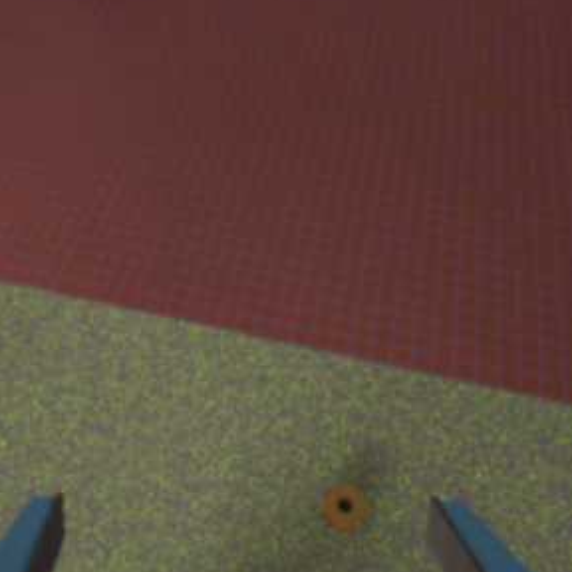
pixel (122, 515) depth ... 33.5 centimetres
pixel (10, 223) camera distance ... 138.0 centimetres
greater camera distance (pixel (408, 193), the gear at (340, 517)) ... pixel (408, 193)
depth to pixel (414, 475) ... 35.8 centimetres
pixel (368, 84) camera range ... 170.2 centimetres
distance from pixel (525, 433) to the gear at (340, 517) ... 13.1 centimetres
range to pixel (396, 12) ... 190.3 centimetres
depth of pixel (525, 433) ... 37.6 centimetres
